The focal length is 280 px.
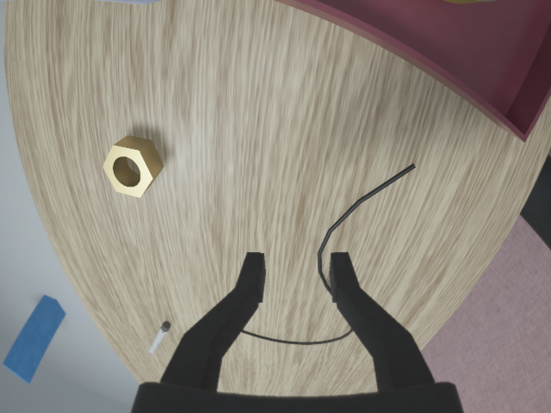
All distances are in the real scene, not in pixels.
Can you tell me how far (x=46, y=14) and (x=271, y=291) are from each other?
0.33m

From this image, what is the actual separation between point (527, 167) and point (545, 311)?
10.36 inches

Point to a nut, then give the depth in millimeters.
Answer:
(124, 172), 195 millimeters

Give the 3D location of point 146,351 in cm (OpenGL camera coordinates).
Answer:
(-21.6, -23.7, -38.7)

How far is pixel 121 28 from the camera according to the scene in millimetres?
144

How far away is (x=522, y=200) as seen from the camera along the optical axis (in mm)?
188

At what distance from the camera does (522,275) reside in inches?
12.30

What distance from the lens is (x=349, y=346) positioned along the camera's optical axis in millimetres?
322

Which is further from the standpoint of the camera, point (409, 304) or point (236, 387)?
point (236, 387)

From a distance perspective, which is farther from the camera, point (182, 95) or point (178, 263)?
point (178, 263)

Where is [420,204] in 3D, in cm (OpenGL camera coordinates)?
(11.5, 0.2, -20.1)

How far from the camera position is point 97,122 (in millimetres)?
183

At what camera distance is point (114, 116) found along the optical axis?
18.0 cm

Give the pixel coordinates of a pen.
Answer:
(159, 336)

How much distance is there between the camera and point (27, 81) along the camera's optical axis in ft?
0.53

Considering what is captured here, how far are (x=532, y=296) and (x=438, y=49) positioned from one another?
0.40 m

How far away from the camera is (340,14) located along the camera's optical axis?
111mm

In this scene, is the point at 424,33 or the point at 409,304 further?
the point at 409,304

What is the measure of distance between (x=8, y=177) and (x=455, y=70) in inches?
71.18
